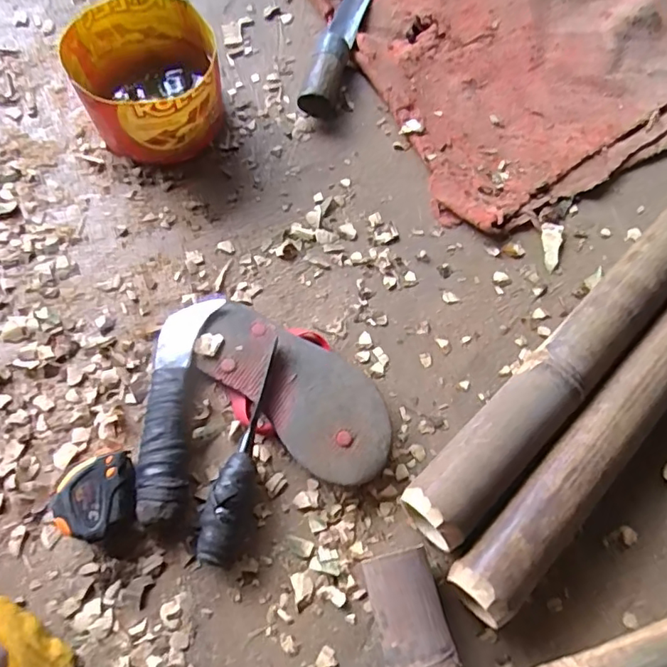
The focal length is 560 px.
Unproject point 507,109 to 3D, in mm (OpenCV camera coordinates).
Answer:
(201, -258, 649)

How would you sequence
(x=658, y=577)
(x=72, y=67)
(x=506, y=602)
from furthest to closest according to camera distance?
(x=72, y=67) > (x=658, y=577) > (x=506, y=602)

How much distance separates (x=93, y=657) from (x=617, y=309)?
1.773 feet

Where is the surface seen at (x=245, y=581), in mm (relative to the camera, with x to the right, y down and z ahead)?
(-75, 212, 480)

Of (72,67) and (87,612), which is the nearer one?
(87,612)

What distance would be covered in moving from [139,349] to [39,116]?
1.079 ft

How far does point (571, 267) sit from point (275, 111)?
378 mm

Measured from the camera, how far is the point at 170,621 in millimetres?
464

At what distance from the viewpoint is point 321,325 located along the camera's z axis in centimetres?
57.0

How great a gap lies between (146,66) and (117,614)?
590 mm

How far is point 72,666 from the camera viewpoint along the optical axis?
443 millimetres

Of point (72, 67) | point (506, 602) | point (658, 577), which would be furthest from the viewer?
point (72, 67)

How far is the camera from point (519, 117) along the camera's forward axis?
2.121ft

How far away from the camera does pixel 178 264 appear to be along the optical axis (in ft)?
1.932

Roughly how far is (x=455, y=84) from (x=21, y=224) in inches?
20.19

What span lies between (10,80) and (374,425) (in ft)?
1.982

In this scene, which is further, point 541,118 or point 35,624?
point 541,118

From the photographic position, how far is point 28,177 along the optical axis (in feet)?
2.050

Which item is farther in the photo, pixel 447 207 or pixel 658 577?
pixel 447 207

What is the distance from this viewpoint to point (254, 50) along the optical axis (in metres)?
0.688

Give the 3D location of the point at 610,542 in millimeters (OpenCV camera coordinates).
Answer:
(247, 187, 501)

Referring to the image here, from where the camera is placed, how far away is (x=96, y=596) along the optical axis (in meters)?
0.470

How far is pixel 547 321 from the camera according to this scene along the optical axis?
1.887ft
